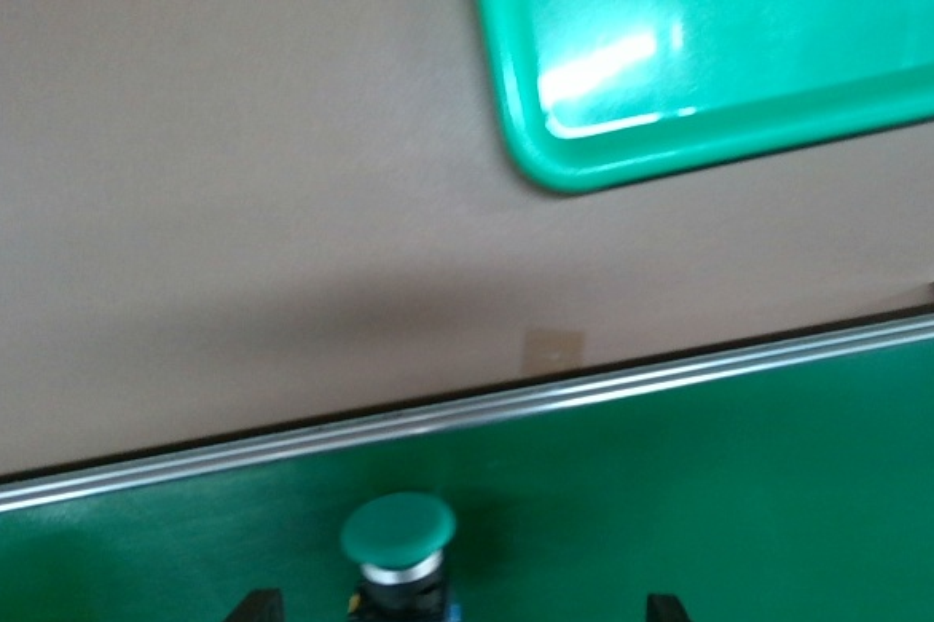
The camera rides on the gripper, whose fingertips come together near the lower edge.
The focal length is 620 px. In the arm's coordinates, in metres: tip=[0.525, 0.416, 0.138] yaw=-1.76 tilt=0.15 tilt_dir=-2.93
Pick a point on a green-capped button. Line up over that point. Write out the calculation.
Green-capped button: at (396, 530)
Spot straight below the gripper: (469, 494)
Offset right in the image ≈ -0.027 m
Offset up in the image ≈ -0.008 m
Image right, in the arm's axes = (cos(yaw), sin(yaw)) = (cos(-1.76), sin(-1.76)) = (-0.188, -0.982)
Image up, in the arm's axes = (-sin(yaw), cos(yaw)) = (0.982, -0.188)
Move = offset right × image right + offset up × image up = -0.027 × (-0.188, -0.982) + (-0.008) × (0.982, -0.188) = (-0.003, 0.028) m
Goal = tip + move = (0.525, 0.416) + (-0.003, 0.028) = (0.522, 0.444) m
Distance to move = √((-0.003)² + 0.028²) = 0.028 m
Lined up before moving (within 0.02 m)? 0.028 ≥ 0.02, so no
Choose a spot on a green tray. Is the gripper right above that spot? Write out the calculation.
Green tray: at (619, 91)
Spot straight below the gripper: (469, 494)
Offset right in the image ≈ 0.068 m
Offset up in the image ≈ 0.154 m
Image right, in the arm's axes = (cos(yaw), sin(yaw)) = (cos(-1.76), sin(-1.76)) = (-0.188, -0.982)
Image up, in the arm's axes = (-sin(yaw), cos(yaw)) = (0.982, -0.188)
Move = offset right × image right + offset up × image up = 0.068 × (-0.188, -0.982) + 0.154 × (0.982, -0.188) = (0.138, -0.096) m
Goal = tip + move = (0.525, 0.416) + (0.138, -0.096) = (0.663, 0.320) m
Distance to move = √(0.138² + (-0.096)²) = 0.168 m
Lined up (within 0.02 m)? 0.168 ≥ 0.02, so no
